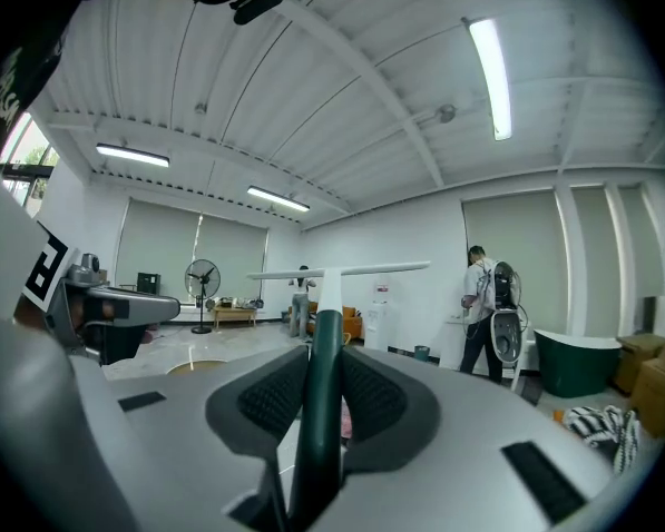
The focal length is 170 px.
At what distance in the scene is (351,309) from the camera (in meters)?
3.151

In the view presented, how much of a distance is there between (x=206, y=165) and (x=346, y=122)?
7.482 ft

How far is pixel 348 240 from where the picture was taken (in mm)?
3664

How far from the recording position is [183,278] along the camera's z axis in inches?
111.87

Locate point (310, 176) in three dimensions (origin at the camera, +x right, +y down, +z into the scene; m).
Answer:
(-0.364, -1.490, 2.554)

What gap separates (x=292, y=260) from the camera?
4.704 metres

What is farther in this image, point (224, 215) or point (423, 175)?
point (224, 215)

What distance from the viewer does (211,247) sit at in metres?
3.315

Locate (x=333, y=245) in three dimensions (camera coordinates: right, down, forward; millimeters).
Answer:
(28, -496, 3970)

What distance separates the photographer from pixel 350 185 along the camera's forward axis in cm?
278.1

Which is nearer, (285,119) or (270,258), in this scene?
(285,119)

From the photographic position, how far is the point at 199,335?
2.407 m

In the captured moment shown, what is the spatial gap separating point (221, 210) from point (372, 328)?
13.533 feet

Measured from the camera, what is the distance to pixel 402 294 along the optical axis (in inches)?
105.18

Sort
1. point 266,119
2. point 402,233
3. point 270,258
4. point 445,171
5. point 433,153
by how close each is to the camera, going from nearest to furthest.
point 266,119, point 433,153, point 445,171, point 402,233, point 270,258

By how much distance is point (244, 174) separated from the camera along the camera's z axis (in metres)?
2.436

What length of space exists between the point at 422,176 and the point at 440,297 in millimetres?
1909

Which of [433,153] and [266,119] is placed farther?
[433,153]

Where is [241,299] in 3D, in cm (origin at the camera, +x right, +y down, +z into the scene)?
(-218.8, 82.1, 365.3)

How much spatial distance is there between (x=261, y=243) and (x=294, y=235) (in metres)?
1.032

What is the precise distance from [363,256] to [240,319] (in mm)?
3122

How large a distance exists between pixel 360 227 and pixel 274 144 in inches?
89.08

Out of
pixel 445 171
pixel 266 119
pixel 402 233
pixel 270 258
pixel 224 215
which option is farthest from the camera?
pixel 270 258
